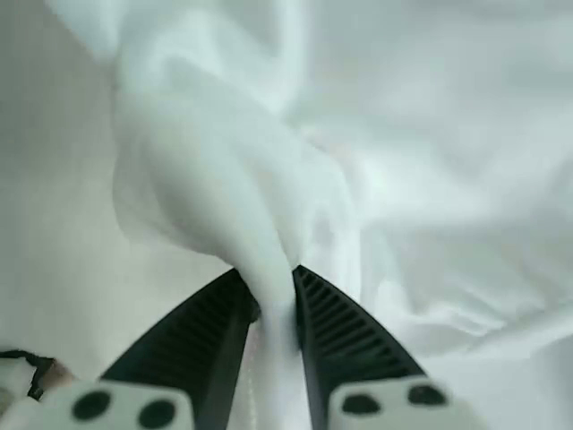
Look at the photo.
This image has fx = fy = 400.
The depth of the spot at pixel [135, 285] is 6.9 inches.
For the spot at pixel [55, 369] versus the spot at pixel [192, 68], closer to the camera is the spot at pixel [192, 68].
Looking through the camera, the spot at pixel [535, 384] is about 7.4 inches away.
